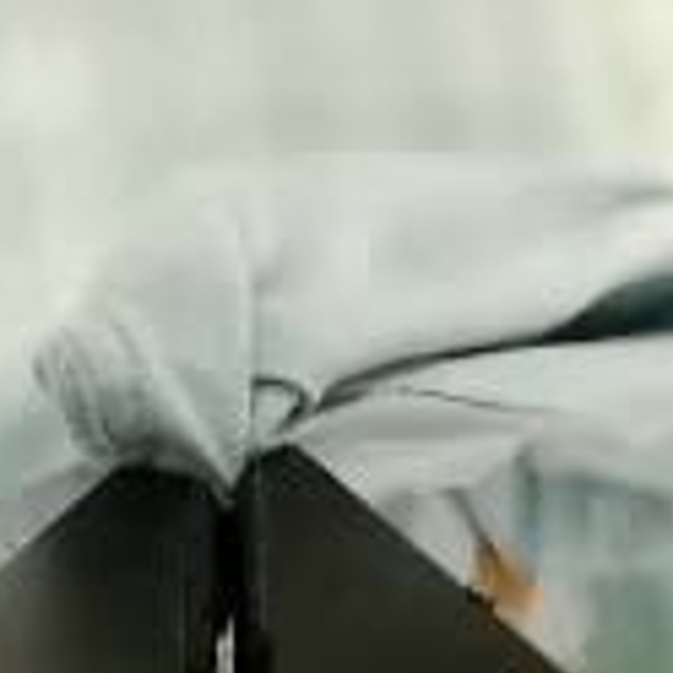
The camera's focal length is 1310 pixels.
In the depth comparison of the spot at pixel (545, 84) and the spot at pixel (143, 18), the closer one is the spot at pixel (143, 18).
Looking through the camera, the spot at pixel (393, 154) is about 596 mm away.
The depth of the spot at pixel (529, 24) is 660 mm.
The z-distance from the camera to the spot at pixel (648, 111) is 713 mm.
The vector from the spot at pixel (529, 24) to the spot at pixel (545, 84) has a length of 31 mm.
The distance between the lens and the spot at pixel (550, 51) is 669 mm.
